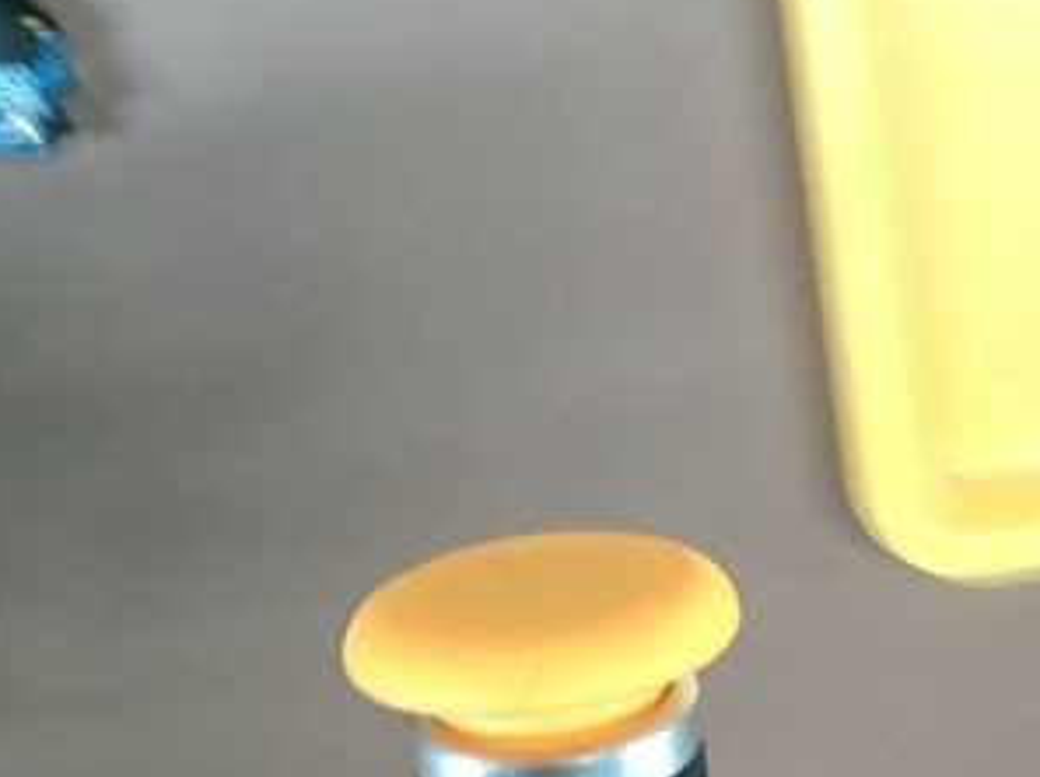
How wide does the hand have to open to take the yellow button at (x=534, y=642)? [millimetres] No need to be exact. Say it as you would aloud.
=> thirty-nine millimetres
